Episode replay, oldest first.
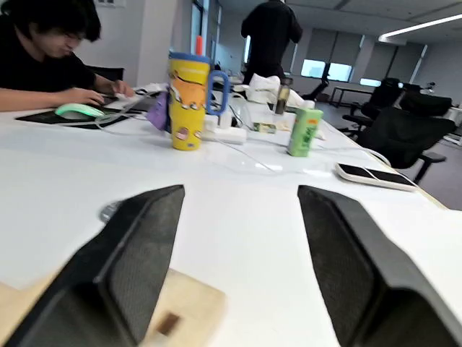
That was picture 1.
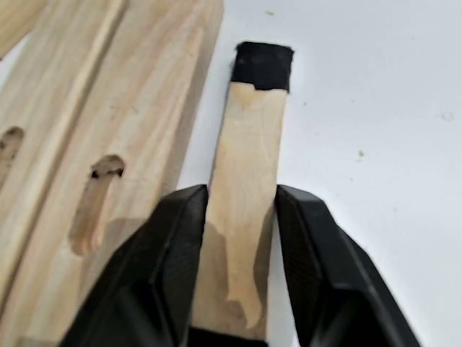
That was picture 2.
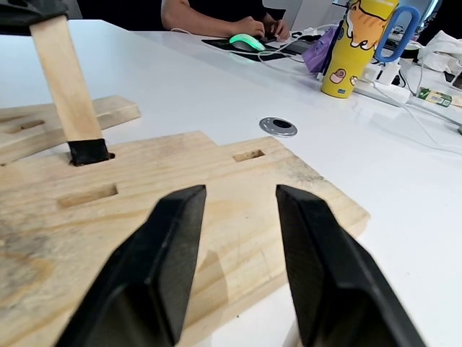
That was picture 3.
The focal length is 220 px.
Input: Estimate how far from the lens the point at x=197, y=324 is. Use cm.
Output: 10.7 cm or so.
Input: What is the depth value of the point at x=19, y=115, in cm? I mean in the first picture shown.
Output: 61.4 cm.
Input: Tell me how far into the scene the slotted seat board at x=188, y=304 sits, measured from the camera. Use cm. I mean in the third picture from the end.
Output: Depth: 16.7 cm.
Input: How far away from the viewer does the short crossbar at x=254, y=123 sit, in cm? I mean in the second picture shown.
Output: Maybe 10.8 cm.
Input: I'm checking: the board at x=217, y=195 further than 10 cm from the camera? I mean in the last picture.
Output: yes
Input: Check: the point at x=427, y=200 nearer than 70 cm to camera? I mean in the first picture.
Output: yes
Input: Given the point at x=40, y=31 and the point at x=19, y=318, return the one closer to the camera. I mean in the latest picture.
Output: I'd say the point at x=19, y=318.
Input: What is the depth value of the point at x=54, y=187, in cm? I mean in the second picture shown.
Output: Around 9.8 cm.
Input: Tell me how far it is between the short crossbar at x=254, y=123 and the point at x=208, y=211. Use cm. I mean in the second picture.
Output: ~4.8 cm
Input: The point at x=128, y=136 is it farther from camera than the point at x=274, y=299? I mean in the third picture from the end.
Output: yes
